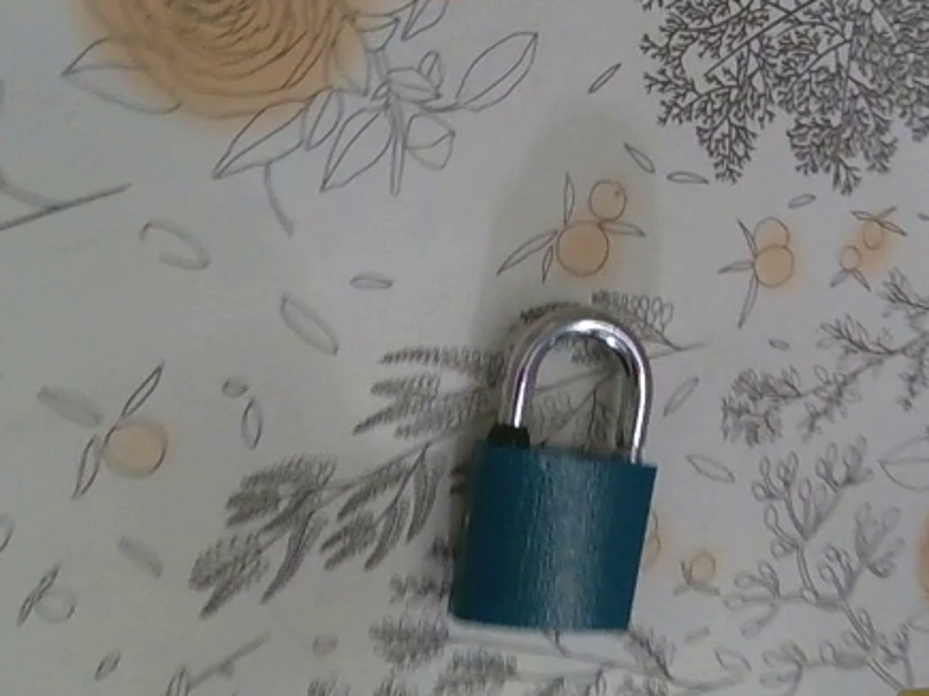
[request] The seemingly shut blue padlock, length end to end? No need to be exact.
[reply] 6 centimetres
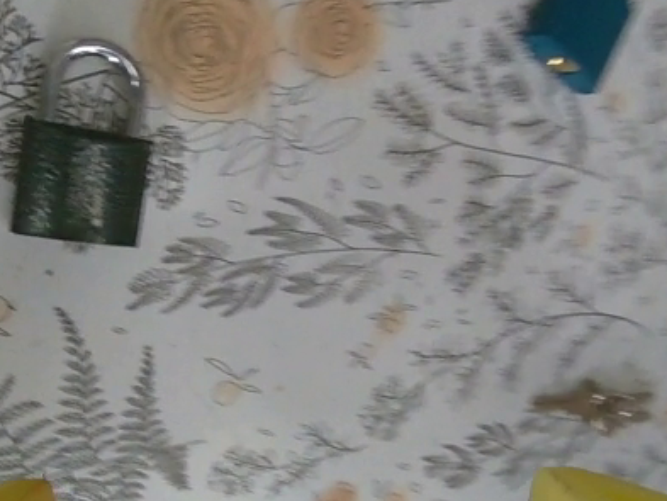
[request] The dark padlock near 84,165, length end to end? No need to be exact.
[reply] 5 centimetres
